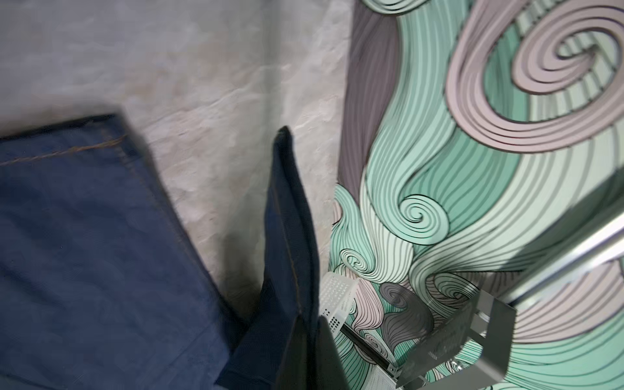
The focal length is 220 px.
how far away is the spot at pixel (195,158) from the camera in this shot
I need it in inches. 8.4 inches
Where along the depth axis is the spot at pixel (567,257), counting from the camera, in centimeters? 30.4 centimeters
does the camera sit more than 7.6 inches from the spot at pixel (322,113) yep
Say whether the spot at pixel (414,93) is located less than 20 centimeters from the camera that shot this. nope
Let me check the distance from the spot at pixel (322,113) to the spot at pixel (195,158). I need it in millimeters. 211 millimeters
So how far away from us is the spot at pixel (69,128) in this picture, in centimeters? 13.7 centimeters
